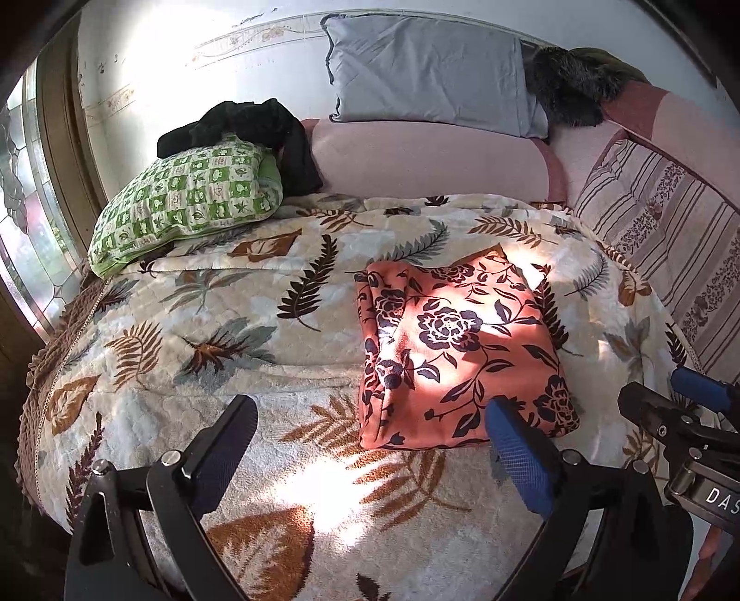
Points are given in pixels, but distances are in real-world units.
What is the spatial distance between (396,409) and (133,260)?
661 millimetres

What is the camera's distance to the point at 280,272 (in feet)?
1.514

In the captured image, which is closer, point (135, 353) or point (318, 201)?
point (135, 353)

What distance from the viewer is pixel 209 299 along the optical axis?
415 mm

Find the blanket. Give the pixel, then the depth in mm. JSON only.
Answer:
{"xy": [221, 324], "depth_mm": 376}

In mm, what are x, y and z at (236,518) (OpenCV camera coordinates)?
(-125, 189, 196)

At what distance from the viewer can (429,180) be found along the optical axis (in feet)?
2.004

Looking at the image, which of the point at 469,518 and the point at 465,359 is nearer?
the point at 469,518

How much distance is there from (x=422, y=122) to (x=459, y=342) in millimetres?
632

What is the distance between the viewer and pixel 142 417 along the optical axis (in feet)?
0.817

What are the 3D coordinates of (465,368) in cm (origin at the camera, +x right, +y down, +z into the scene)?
(9.6, 5.1, 26.8)

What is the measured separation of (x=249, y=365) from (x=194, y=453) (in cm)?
27.0

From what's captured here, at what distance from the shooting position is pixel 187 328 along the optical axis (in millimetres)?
368

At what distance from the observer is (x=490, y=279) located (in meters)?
0.381

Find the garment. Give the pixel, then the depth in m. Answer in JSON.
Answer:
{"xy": [456, 355], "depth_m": 0.283}

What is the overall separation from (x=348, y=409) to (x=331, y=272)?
243 millimetres

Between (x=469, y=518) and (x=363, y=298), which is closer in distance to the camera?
(x=469, y=518)

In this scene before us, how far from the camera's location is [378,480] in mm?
233

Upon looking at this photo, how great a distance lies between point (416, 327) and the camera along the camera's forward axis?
307 mm
